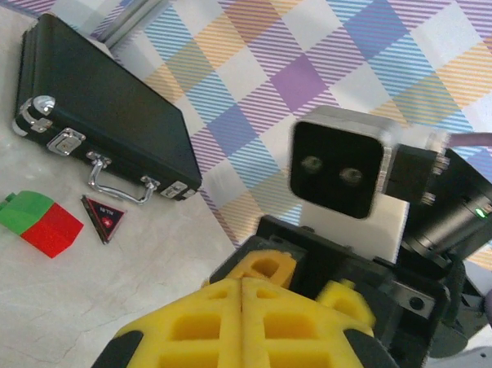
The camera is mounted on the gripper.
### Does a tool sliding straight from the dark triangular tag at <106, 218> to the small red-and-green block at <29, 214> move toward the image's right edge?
No

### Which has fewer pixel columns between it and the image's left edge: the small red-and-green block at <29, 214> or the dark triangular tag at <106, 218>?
The small red-and-green block

